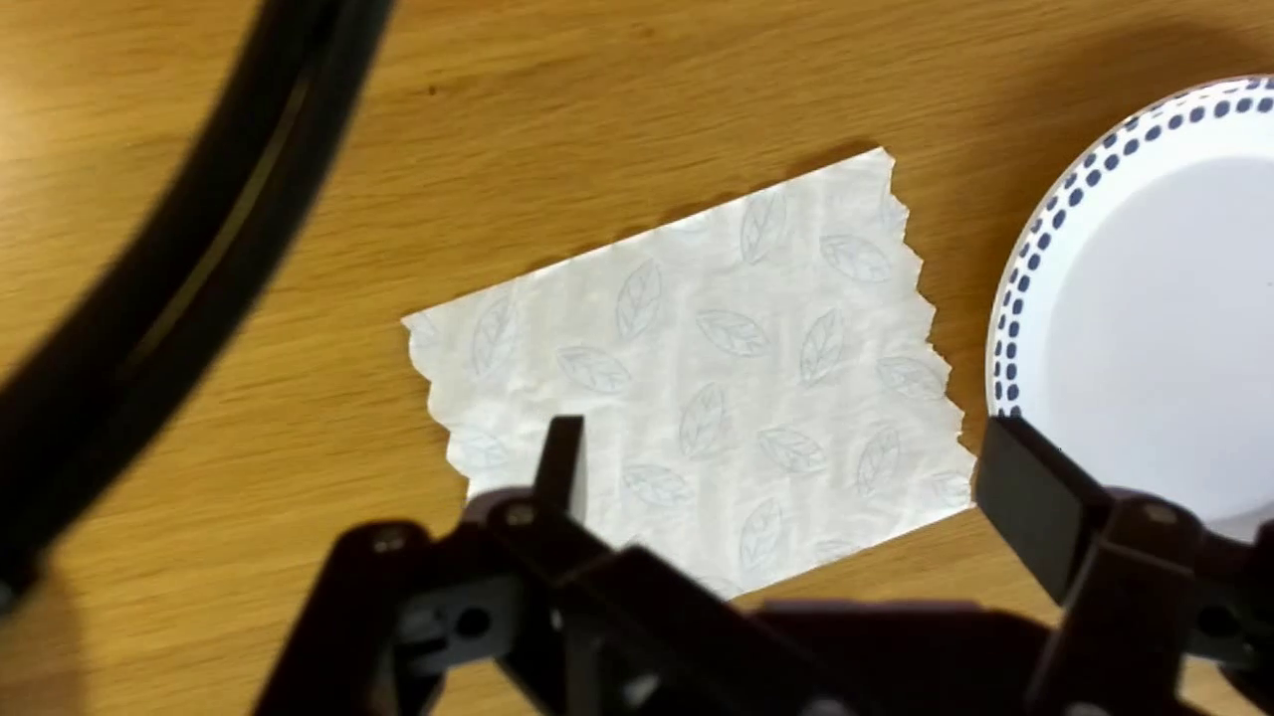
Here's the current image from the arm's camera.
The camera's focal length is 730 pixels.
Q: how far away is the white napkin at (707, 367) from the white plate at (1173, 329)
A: 0.244 metres.
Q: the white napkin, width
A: 0.244 metres.
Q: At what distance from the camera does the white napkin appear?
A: 0.360 metres.
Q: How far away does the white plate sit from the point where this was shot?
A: 0.377 metres.
